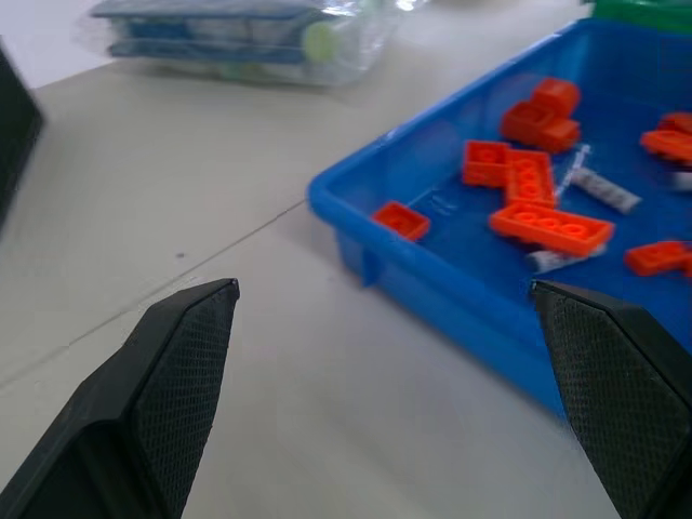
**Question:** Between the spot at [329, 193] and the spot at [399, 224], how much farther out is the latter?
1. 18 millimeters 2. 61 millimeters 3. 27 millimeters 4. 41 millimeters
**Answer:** 4.

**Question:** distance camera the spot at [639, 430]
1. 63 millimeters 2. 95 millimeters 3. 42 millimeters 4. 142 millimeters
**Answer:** 1.

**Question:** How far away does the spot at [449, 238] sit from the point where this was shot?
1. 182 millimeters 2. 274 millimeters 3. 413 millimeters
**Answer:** 2.

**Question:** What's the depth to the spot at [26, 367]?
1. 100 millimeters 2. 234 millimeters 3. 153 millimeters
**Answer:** 2.

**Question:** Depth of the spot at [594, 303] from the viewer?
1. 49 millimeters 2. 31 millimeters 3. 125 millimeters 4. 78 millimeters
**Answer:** 4.

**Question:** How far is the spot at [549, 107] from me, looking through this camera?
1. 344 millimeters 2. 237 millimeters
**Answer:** 1.

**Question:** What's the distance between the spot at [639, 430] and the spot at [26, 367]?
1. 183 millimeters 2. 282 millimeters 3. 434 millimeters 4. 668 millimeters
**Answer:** 2.

